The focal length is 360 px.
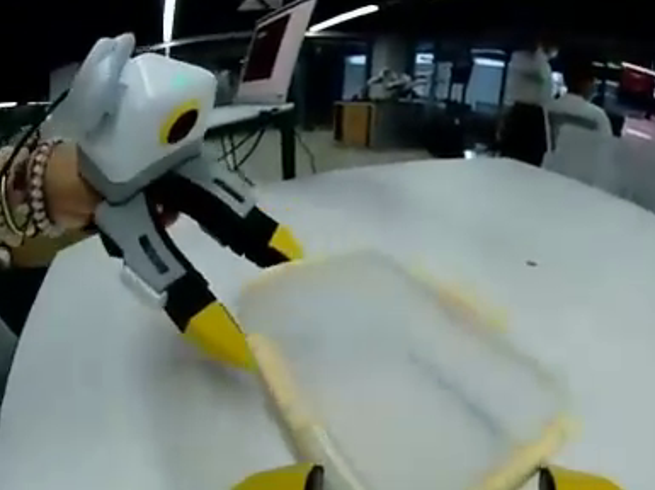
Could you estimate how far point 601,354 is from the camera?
0.712 ft

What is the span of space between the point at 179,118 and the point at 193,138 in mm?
26

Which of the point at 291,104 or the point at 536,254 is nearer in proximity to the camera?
the point at 536,254

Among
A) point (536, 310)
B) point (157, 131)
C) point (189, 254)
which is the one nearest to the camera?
point (157, 131)

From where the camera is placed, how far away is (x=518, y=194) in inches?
24.65

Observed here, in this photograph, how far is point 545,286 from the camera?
317mm

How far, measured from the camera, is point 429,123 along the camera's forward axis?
4.980 m

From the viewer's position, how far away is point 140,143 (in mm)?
156

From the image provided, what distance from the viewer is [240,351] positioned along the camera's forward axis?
18.9 cm

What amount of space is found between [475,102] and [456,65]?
0.668 meters

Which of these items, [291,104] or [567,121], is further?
[567,121]

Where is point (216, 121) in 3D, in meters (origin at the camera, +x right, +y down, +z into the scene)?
(-0.220, -0.237, 0.641)

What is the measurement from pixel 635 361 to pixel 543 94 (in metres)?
2.473

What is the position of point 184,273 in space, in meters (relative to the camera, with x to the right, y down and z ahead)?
(-0.080, 0.012, 0.189)

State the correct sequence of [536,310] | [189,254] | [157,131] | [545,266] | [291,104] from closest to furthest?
[157,131], [536,310], [545,266], [189,254], [291,104]

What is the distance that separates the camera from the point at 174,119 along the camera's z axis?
16.4 cm

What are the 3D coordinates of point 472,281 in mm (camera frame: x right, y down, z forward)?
(142, 35, 334)

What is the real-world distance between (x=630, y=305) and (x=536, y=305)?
4.82 inches

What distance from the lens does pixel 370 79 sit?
5343mm

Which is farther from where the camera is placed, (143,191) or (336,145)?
(336,145)

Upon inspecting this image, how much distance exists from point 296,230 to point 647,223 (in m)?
0.693

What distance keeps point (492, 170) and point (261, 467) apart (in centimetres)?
84.0

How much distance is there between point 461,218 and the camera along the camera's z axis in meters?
0.494
